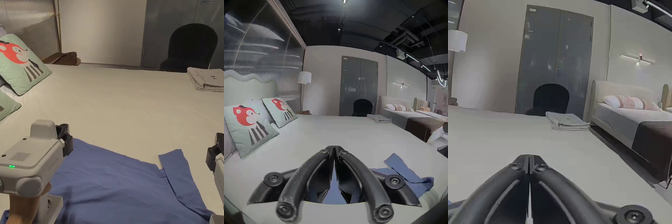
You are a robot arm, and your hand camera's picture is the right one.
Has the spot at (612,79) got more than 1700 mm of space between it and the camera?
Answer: Yes
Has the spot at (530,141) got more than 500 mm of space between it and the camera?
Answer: Yes
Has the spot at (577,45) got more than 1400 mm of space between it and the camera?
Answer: Yes
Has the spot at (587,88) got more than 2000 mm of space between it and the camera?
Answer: Yes
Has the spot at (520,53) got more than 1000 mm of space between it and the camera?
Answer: Yes
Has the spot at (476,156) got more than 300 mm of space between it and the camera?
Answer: Yes
